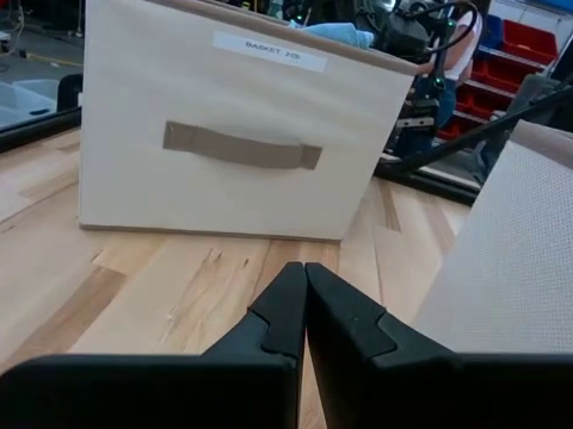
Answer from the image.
Hey, which is nearer the camera, point <394, 35> or point <310, 225>?
Answer: Point <310, 225>, it seems.
the depth at point <225, 212>? Report lengths in inches. Roughly is fine.
Answer: 15 inches or so.
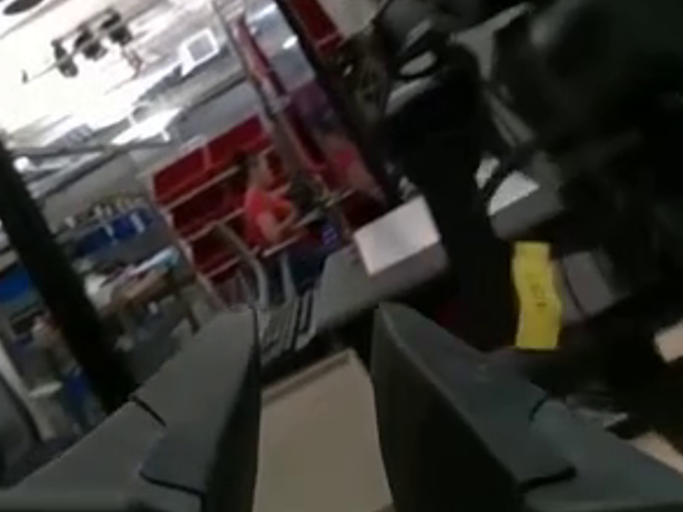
Hey, which is nearer the camera, point <663, 391> or point <174, 503>?
Answer: Point <174, 503>, it seems.
the depth at point <560, 8>? Report lengths in inches. Roughly is fine.
Answer: 11 inches or so.
